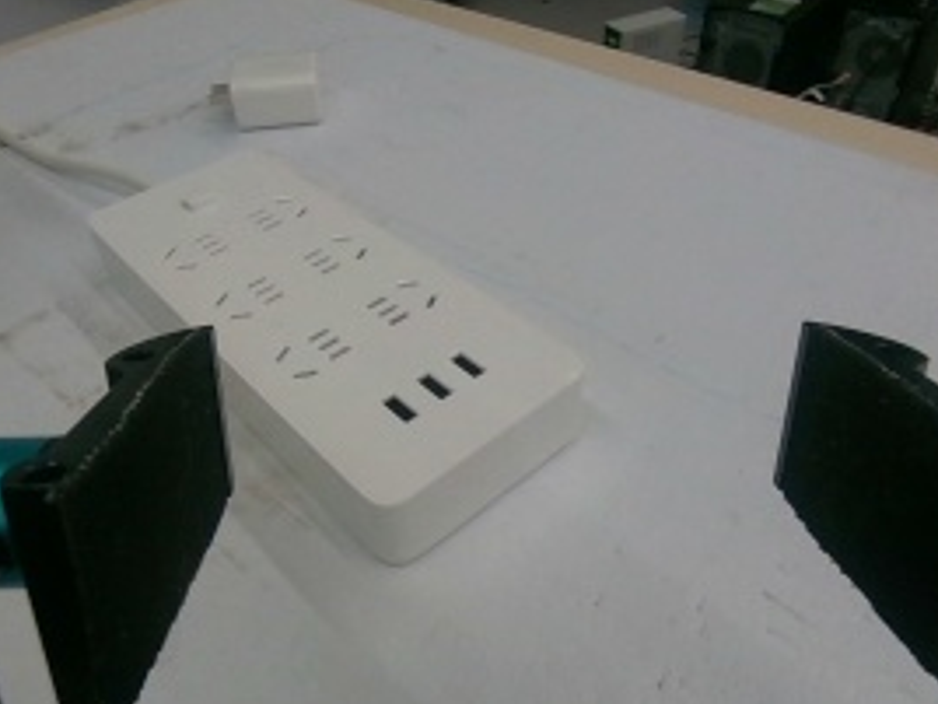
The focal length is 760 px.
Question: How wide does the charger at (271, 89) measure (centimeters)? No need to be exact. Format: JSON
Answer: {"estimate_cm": 4}

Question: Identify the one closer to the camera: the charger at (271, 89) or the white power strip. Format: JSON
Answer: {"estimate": "white power strip"}

